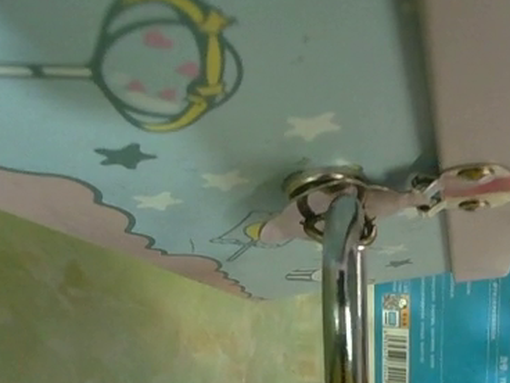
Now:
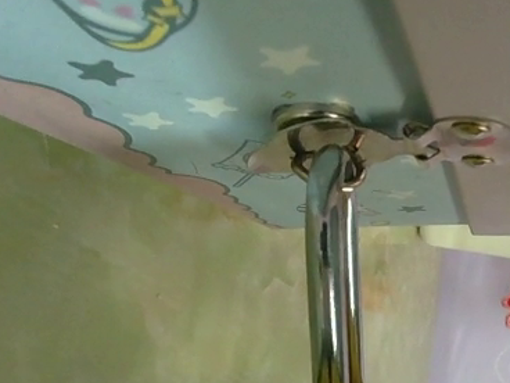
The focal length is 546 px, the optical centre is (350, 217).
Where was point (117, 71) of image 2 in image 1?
moved
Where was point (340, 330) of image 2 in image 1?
moved
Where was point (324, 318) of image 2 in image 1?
moved
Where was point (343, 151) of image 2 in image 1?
moved
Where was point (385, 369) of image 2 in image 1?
out of view
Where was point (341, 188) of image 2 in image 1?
moved
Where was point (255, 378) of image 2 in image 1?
out of view
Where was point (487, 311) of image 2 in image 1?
out of view
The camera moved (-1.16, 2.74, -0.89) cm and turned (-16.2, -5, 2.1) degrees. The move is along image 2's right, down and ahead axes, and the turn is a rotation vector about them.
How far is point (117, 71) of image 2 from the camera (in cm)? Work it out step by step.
Match in image 1: it moved, so can't triangulate
Estimated depth ≈ 6.3 cm
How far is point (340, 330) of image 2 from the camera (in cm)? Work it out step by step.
Match in image 1: it moved, so can't triangulate
Estimated depth ≈ 7.9 cm
